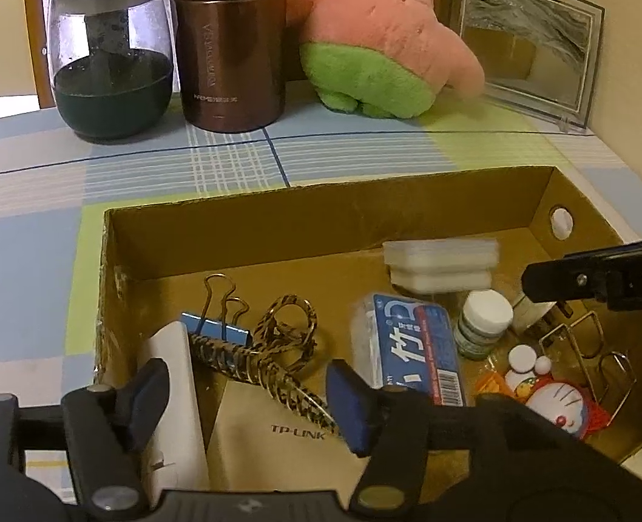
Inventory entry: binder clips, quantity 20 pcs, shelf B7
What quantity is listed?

The listed quantity is 20 pcs.

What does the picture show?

An open cardboard box of small odds and ends, including a binder clip and a small jar, sits on a checked cloth with a plush toy and drink containers behind it and black gripper parts in front.

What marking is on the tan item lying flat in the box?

It is printed with "TP-LINK".

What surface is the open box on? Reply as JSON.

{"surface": "checked cloth"}

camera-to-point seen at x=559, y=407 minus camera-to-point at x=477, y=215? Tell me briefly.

Close to -13.9cm.

